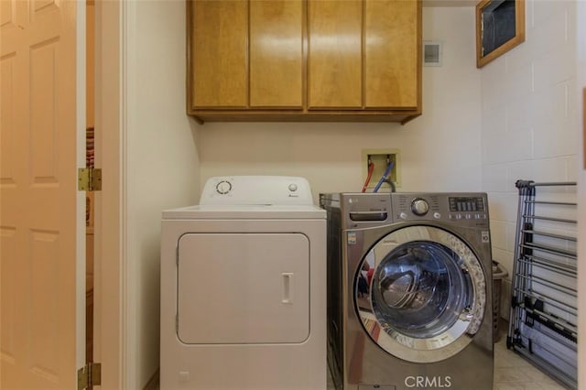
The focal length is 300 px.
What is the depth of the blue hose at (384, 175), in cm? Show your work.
Edge pixels: (392, 161), (375, 192)
Actual size ~ 25.1 cm
Apparent size = sqrt((392 - 375)**2 + (192 - 161)**2) = 35 px
Distance = focal length * actual size / apparent size = 300 * 25.1 / 35 = 215.1 cm
